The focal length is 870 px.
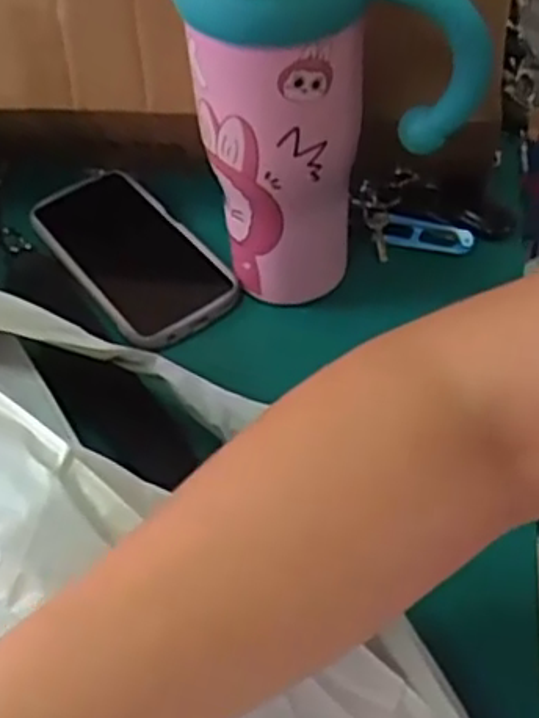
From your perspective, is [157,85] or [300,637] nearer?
[300,637]

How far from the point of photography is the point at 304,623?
27.8 cm

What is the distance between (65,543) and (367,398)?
0.119m

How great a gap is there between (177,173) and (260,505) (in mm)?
409

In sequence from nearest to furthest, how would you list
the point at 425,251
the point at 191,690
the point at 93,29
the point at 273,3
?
the point at 191,690 < the point at 273,3 < the point at 93,29 < the point at 425,251

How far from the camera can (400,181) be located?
0.612m

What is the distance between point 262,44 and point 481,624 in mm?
298

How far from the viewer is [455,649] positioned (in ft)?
1.346

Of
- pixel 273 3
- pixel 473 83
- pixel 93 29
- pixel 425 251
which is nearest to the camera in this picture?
pixel 273 3

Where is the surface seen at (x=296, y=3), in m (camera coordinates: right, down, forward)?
(0.013, -0.164, 0.395)

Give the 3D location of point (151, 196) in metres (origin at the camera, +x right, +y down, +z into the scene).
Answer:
(-0.085, -0.117, 0.627)

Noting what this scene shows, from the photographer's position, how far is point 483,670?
1.363 feet

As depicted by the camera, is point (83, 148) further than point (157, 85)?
Yes

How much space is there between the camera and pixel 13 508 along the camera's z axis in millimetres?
317

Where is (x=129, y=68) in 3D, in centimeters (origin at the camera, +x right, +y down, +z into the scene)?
(-8.8, -18.3, 54.1)

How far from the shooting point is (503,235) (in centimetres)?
59.7

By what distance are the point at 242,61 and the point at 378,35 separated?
0.107m

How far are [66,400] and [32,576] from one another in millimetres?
186

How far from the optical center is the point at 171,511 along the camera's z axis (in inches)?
10.85

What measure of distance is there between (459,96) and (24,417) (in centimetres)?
27.4

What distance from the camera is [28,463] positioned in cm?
32.7

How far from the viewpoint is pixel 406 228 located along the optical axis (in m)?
0.600
